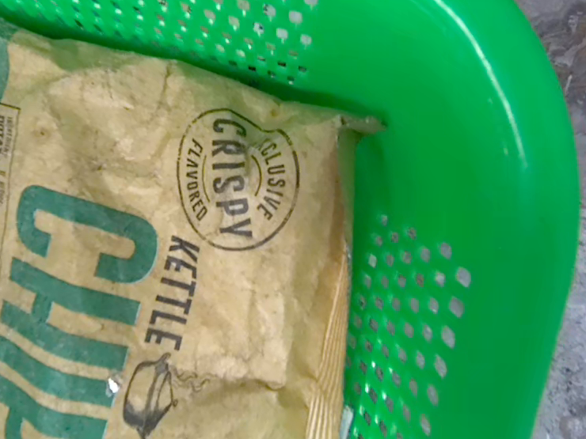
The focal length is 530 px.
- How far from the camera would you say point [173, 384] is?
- 17.6 centimetres
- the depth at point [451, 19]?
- 11.1 centimetres
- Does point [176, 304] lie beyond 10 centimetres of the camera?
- yes
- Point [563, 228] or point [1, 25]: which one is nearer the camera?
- point [563, 228]
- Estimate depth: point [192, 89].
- 17.3 centimetres
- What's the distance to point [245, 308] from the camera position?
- 17.3 centimetres
